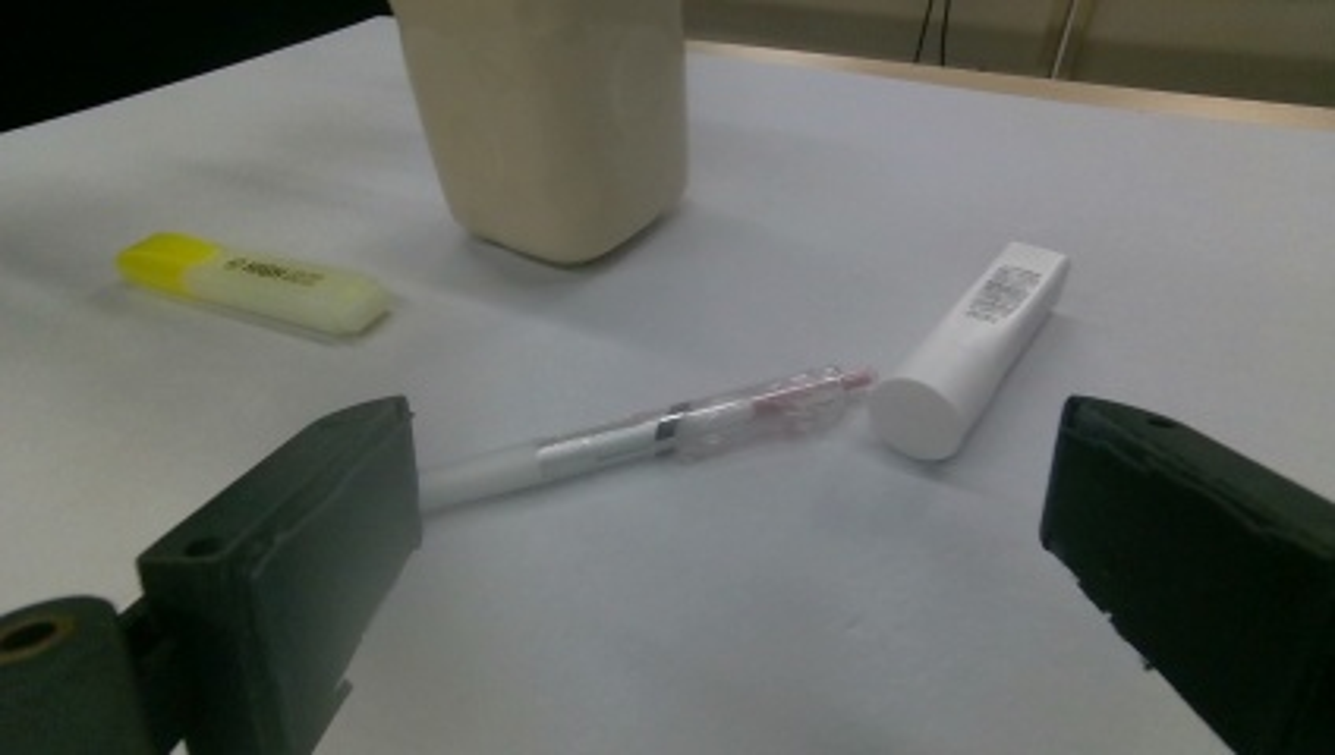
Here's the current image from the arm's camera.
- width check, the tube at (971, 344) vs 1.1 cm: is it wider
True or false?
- True.
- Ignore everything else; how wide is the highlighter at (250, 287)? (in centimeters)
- 2.2 cm.
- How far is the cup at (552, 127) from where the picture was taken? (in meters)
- 0.216 m.
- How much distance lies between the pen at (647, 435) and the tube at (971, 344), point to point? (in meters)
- 0.088 m.
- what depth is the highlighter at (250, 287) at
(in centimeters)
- 24.2 cm.
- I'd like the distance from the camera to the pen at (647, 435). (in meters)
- 0.180 m.
